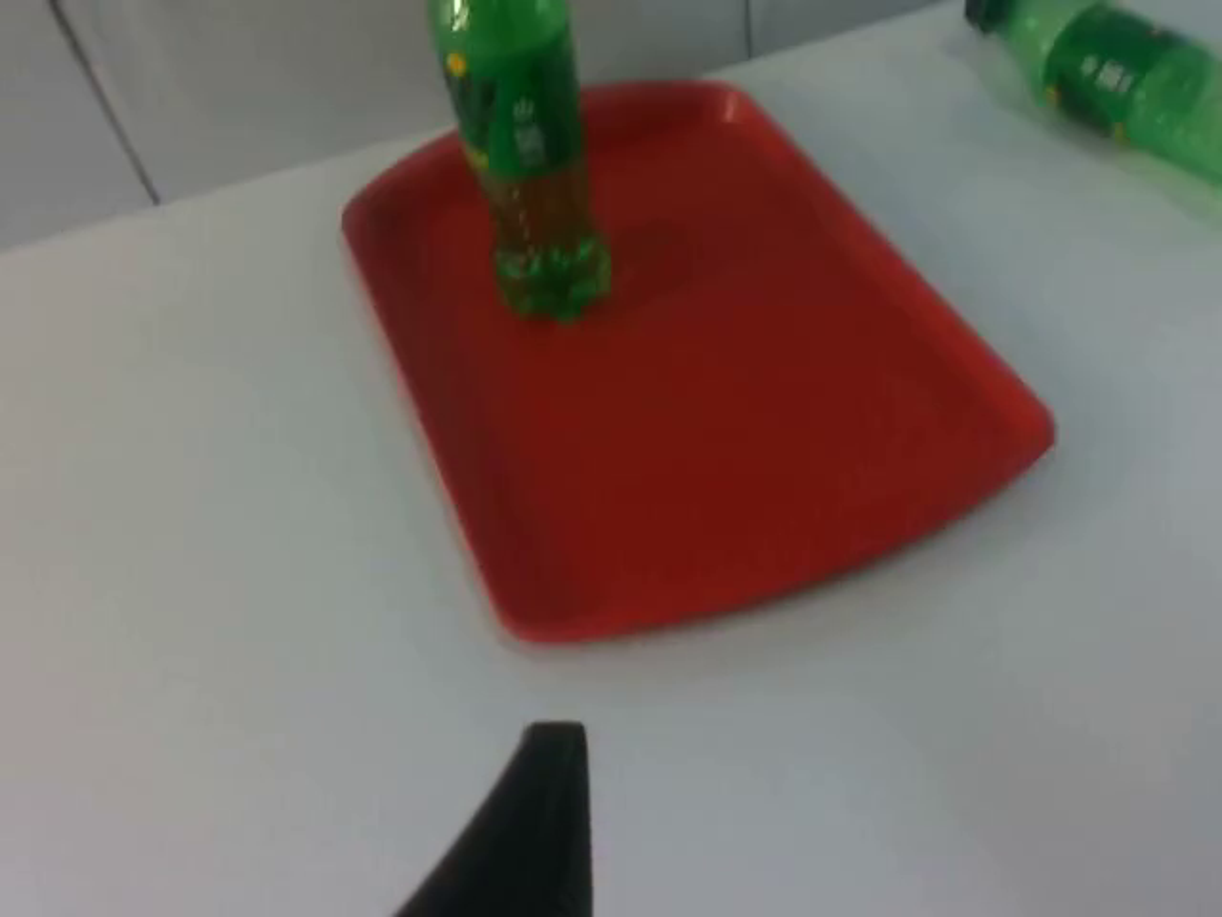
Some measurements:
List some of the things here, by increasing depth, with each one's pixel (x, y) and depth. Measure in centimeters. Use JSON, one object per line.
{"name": "green plastic bottle", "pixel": [508, 65], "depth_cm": 48.6}
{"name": "red tray", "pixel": [764, 400], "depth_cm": 55.2}
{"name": "green plastic bottle", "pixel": [1116, 71], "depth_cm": 62.1}

